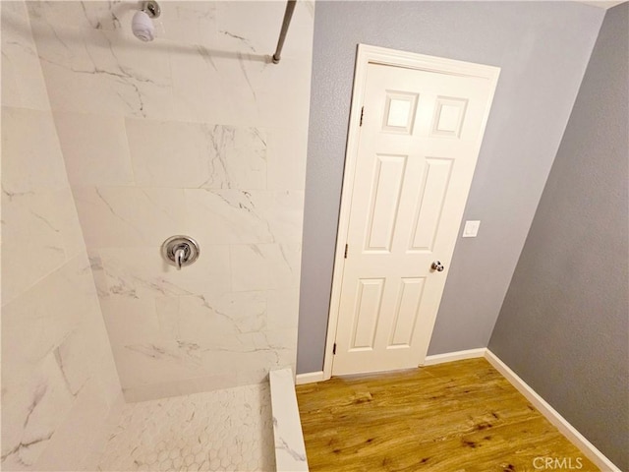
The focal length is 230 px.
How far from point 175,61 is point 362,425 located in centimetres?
201

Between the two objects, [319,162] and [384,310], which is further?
[384,310]

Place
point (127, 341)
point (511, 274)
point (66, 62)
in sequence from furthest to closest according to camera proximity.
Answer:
point (511, 274)
point (127, 341)
point (66, 62)

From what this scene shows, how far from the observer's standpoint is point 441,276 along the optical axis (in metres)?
1.56

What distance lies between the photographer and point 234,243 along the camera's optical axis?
1.09 meters

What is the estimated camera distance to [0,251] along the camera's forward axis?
64 centimetres

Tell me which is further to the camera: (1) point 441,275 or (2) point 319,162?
(1) point 441,275

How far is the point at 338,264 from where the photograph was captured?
1379 millimetres

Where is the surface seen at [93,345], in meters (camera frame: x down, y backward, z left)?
(0.49, -1.02, 0.98)

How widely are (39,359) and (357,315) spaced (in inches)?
56.7

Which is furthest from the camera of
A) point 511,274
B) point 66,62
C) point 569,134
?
point 511,274

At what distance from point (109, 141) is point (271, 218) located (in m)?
0.68

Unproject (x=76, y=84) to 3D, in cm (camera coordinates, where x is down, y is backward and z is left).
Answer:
(-54, -80, 84)

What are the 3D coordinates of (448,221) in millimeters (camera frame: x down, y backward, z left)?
(-90, -1443, -850)

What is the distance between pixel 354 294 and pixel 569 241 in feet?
4.38

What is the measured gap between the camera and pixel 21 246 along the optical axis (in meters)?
0.70

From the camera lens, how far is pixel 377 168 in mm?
1270

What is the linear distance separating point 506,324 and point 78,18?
284 cm

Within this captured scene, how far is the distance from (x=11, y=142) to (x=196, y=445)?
1.36m

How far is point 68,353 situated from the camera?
88 cm

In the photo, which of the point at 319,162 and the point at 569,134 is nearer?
the point at 319,162

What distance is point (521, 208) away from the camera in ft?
5.07

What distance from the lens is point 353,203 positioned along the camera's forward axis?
1.29 m
